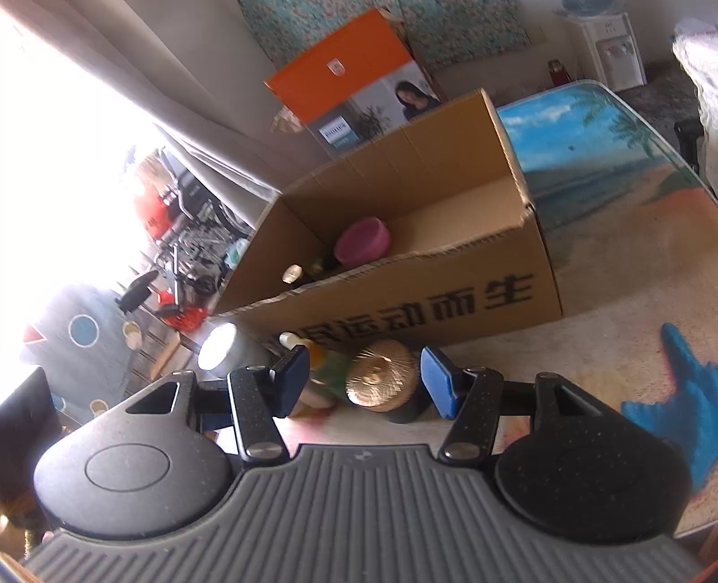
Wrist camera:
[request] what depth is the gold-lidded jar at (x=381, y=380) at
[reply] 24.3cm
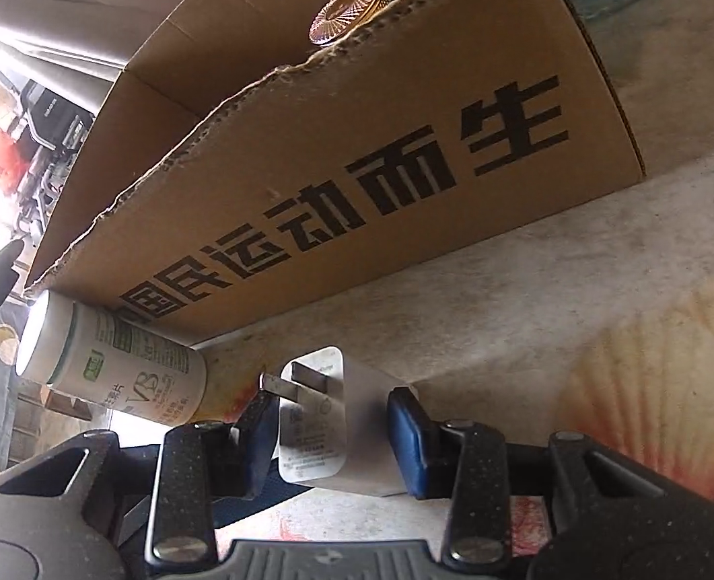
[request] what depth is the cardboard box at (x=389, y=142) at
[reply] 15.0cm
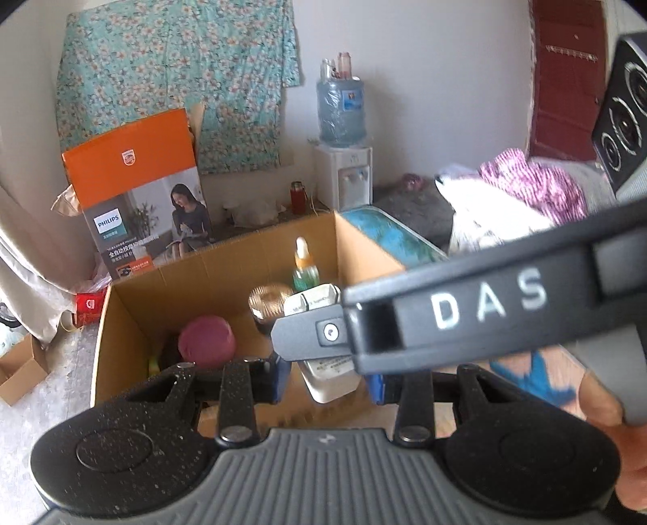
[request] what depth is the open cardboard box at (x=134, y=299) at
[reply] 33.1cm
